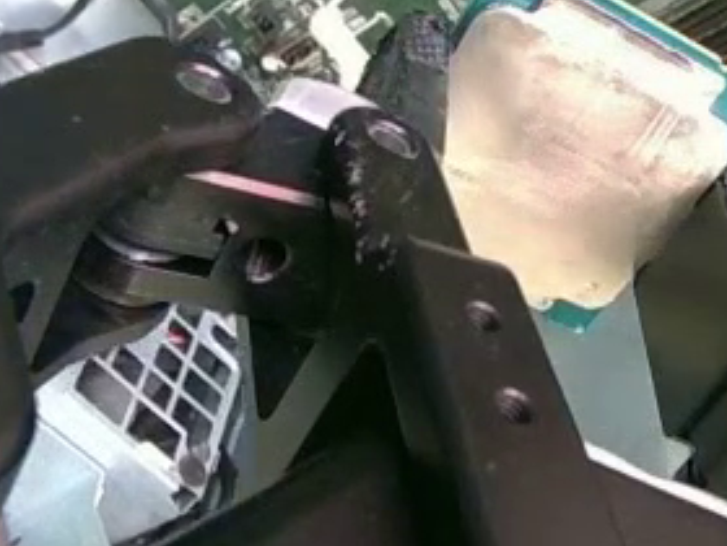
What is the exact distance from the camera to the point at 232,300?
113mm

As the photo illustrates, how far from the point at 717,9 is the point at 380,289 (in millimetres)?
237

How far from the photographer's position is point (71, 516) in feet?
1.124

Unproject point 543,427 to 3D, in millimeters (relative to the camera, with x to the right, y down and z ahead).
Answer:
(14, 12, 78)

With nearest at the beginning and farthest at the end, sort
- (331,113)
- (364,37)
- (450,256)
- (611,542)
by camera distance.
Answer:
(611,542)
(450,256)
(331,113)
(364,37)

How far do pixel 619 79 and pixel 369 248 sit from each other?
56 mm

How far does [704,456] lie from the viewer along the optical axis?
0.119m

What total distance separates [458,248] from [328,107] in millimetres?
34

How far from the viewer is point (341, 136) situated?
0.376 ft

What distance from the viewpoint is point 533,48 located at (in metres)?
0.135

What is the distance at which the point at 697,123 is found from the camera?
138 millimetres

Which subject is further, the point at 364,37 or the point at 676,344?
the point at 364,37

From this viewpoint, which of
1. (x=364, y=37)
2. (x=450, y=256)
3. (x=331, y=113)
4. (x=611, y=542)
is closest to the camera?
(x=611, y=542)

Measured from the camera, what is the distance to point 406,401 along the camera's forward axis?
8.2 centimetres

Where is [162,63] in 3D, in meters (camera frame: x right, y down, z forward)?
(-0.020, -0.021, 0.106)

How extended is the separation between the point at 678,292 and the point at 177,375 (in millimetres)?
243

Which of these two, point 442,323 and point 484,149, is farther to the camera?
point 484,149

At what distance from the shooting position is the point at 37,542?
1.137ft

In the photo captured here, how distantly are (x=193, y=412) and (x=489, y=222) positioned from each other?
0.227 m

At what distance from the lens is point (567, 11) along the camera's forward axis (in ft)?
0.442

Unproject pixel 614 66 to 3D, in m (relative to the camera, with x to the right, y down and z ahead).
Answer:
(0.034, -0.028, 0.134)

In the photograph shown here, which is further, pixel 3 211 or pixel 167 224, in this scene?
pixel 167 224
